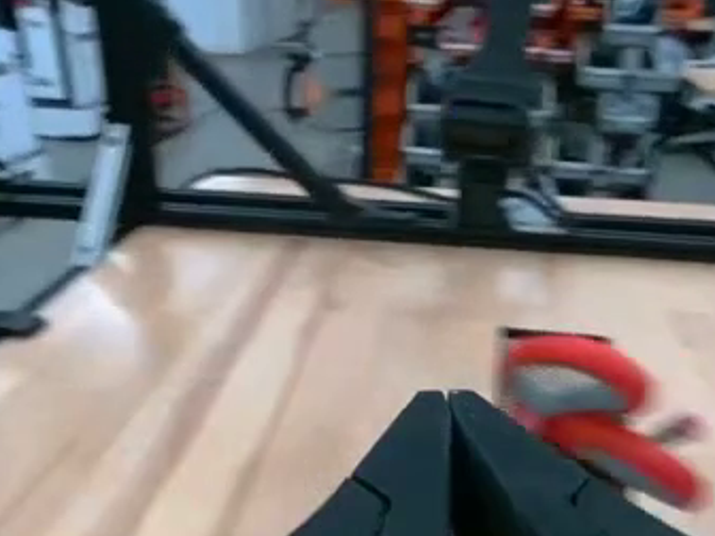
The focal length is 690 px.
distance between the spot at [181, 211] and the spot at [616, 411] (cm)	59.5
distance between the spot at [84, 352] and the spot at [520, 275] (cm)	37.1
distance between the spot at [181, 369] and the spot at [662, 94] (cm)	193.4
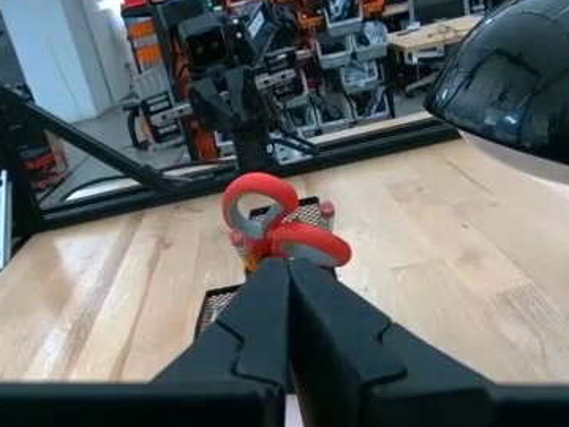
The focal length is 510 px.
distance between the spot at [538, 207] and the spot at [542, 324] (cm)	18.3
distance between the spot at [286, 135] and the spot at [403, 15] (cm)	316.0
distance between the spot at [443, 43] and the spot at [152, 348] (cm)	219.8
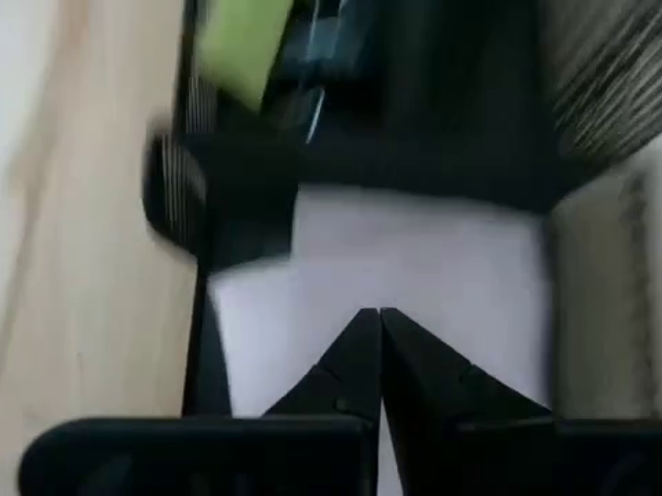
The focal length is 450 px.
distance between the spot at [440, 156] and the spot at [242, 108] (cm)	5.9
distance between the spot at [127, 398] and the spot at [61, 159] (cm)	7.8
distance between the spot at [244, 393] and the spot at [131, 168] (cm)	7.8
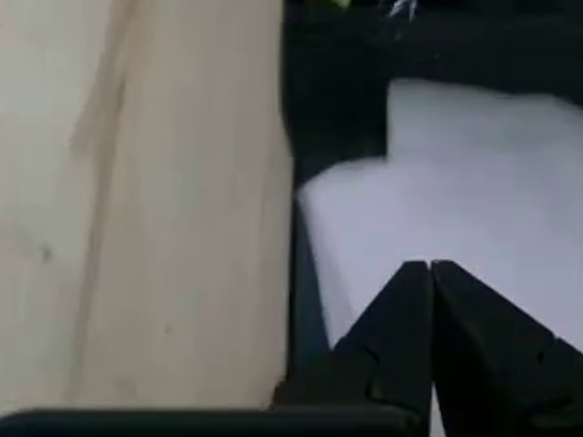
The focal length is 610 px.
distance between the spot at [47, 70] and the spot at [165, 264] (cm)	7.5
distance between the spot at [526, 221] and the spot at [299, 329] (cm)	6.6
distance between the spot at [122, 368] and the spot at [38, 353] (cm)	2.3
